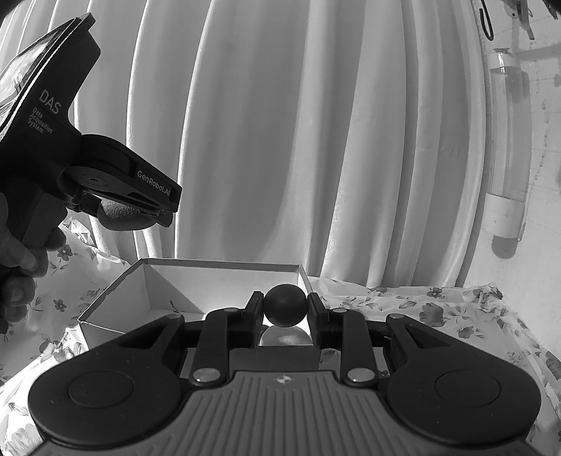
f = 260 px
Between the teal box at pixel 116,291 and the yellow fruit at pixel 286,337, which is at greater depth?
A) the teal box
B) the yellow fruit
A

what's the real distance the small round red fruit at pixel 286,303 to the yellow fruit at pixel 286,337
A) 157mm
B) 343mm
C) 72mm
A

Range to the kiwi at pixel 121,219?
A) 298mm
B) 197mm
B

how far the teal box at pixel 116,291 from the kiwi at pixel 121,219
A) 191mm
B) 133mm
A

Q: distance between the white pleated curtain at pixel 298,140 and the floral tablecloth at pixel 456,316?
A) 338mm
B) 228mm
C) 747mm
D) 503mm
D

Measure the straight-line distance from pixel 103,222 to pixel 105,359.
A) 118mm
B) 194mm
B

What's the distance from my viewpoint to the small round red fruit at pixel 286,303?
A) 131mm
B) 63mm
A

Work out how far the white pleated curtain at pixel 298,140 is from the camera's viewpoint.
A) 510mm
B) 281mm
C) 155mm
A

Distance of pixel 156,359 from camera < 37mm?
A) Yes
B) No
B

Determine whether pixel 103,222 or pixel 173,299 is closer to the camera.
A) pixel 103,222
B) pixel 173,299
A

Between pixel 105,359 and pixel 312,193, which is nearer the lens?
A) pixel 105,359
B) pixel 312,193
A

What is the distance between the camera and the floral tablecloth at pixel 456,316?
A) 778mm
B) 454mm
B

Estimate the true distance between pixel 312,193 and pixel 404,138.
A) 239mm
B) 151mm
A

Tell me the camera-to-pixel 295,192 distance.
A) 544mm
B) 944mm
A

